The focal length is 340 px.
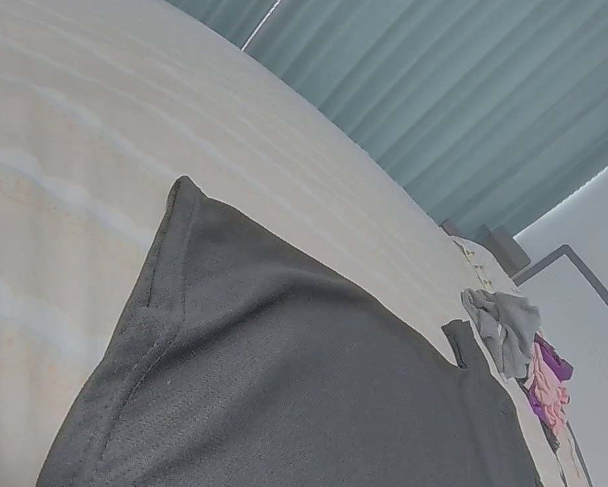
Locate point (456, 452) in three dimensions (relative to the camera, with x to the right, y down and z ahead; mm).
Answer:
(141, 171, 253)

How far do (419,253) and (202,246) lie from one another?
57.2cm

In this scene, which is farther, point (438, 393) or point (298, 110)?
point (298, 110)

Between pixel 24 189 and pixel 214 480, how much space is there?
156 millimetres

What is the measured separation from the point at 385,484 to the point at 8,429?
0.618 feet

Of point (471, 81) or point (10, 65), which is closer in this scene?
point (10, 65)

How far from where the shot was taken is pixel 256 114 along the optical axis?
1.698ft

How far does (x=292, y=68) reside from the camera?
4.773ft

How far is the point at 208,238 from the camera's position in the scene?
0.202m

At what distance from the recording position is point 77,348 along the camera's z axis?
0.102m

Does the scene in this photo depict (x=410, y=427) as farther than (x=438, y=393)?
No

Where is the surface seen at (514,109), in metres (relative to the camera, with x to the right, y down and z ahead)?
(1.027, -0.699, 1.604)

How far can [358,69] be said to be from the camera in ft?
4.871

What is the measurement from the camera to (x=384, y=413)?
20.7 centimetres

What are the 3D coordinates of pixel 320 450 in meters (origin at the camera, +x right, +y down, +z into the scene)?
(0.011, 0.098, 0.146)

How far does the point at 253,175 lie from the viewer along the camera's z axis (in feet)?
1.096

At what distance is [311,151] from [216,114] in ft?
0.750

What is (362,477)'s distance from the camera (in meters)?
0.154

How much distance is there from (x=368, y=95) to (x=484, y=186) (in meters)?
0.802

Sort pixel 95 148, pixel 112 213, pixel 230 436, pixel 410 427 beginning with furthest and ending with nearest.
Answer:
pixel 410 427 > pixel 95 148 > pixel 112 213 > pixel 230 436

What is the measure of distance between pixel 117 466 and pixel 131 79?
1.133 feet

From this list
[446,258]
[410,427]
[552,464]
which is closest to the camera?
[410,427]

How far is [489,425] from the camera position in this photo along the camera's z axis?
13.93 inches
